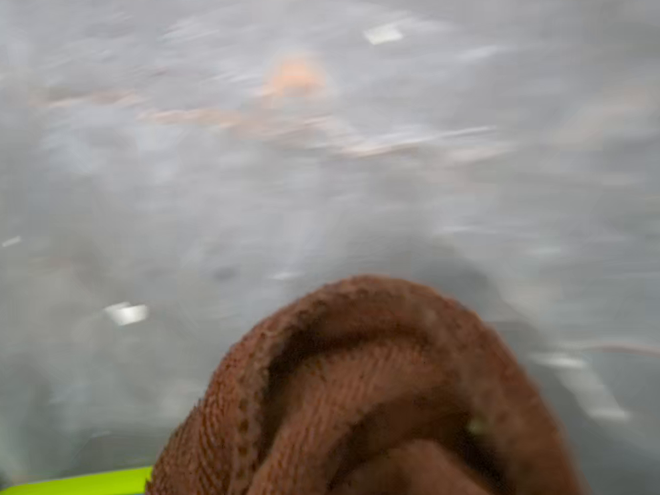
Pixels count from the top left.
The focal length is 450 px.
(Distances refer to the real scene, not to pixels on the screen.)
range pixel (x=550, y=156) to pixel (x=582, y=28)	2.8 cm.
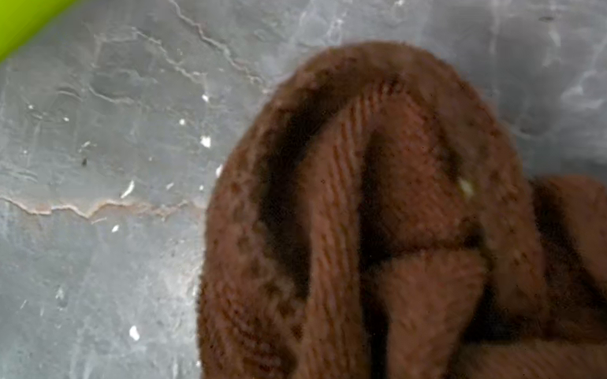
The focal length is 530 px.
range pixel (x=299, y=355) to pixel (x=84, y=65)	11.7 cm.
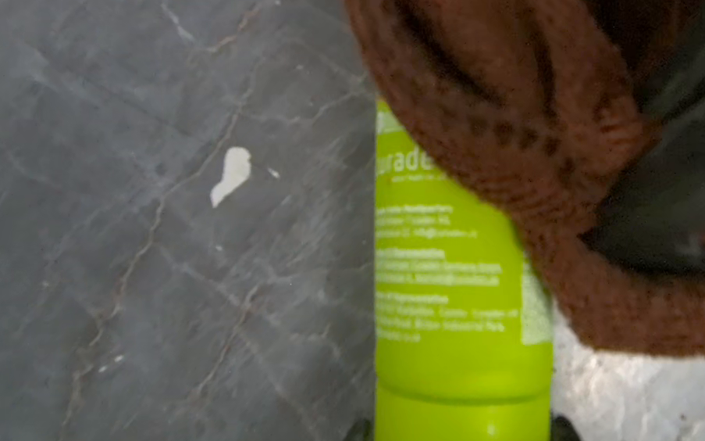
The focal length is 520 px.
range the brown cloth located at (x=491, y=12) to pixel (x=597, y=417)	7.9 cm.
